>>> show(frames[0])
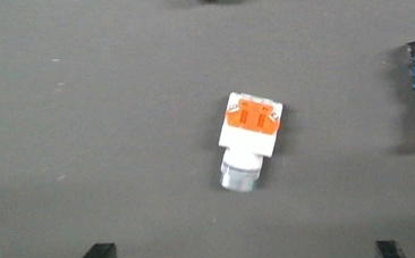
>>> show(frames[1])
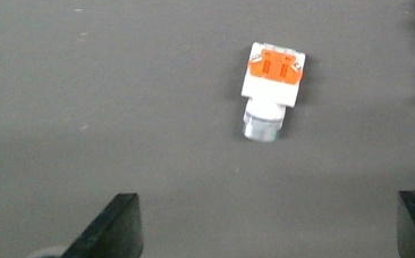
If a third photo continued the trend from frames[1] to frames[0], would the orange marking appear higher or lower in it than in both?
Lower.
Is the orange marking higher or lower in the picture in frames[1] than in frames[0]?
Higher.
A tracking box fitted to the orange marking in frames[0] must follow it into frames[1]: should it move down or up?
Up.
